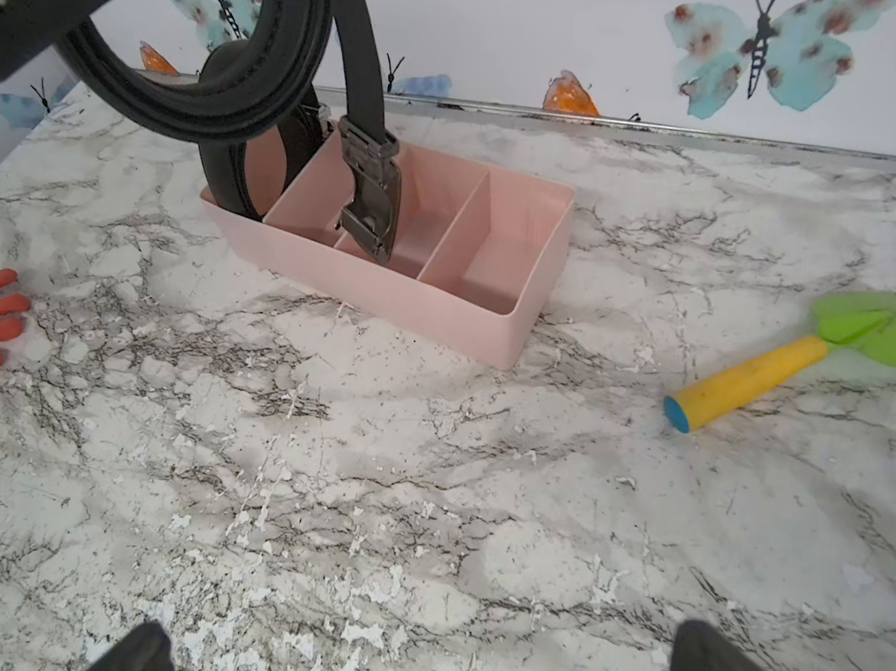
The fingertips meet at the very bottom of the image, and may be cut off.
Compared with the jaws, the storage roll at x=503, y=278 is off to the right.
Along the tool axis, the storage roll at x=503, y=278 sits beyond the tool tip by 14 inches.
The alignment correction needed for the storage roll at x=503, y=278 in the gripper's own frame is 3 inches to the right and 2 inches down.
